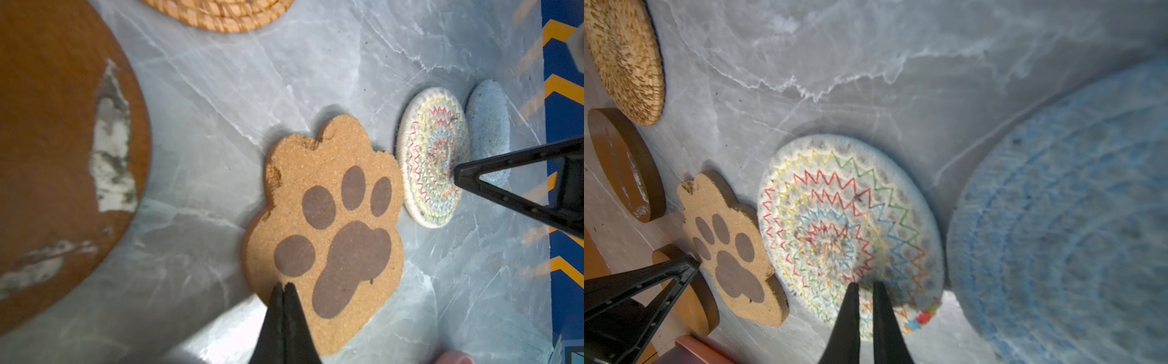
**which one is more distant the spot at [673, 325] or the white woven coaster at [846, 221]**
Comparing how far the spot at [673, 325] and the white woven coaster at [846, 221] are from the camera, the farther is the spot at [673, 325].

**What is the depth value of the spot at [730, 109]?**
The camera depth at the spot at [730, 109] is 11.6 centimetres.

**Check which of the spot at [627, 222] and the spot at [734, 117] is farther from the camera.**
Ranking the spot at [627, 222] and the spot at [734, 117] by depth, the farther comes out as the spot at [627, 222].

**How far does the spot at [978, 315] lie from the point of view of this shot?**
By my estimate, the spot at [978, 315] is 7.6 centimetres from the camera.

**Check: the spot at [713, 344] nearer than 10 centimetres to camera?**
No.

